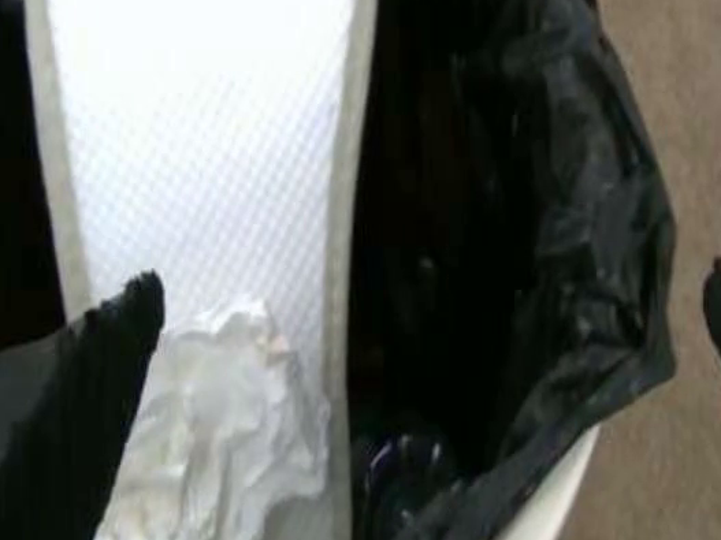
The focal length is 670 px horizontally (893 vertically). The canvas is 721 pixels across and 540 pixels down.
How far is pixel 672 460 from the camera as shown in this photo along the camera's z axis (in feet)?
1.800

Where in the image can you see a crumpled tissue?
(192, 495)

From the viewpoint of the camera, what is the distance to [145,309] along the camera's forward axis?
122 mm

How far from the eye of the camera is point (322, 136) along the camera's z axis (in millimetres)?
211

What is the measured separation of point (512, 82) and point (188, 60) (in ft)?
0.325

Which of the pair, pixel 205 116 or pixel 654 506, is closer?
pixel 205 116

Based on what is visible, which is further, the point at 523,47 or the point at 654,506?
the point at 654,506

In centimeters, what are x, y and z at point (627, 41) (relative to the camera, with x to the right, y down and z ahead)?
(29.9, -19.1, 73.5)

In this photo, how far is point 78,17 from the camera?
8.18 inches

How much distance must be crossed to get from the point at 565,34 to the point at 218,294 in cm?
11.9

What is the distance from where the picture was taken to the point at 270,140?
0.690 feet

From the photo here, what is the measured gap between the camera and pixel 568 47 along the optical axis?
0.180 m

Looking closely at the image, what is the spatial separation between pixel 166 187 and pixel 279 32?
0.051 m

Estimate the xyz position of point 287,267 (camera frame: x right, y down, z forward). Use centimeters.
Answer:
(-2.3, 0.0, 21.3)

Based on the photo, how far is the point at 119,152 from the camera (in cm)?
20.9

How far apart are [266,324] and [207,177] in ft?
0.129

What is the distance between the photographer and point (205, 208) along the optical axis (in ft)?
0.691
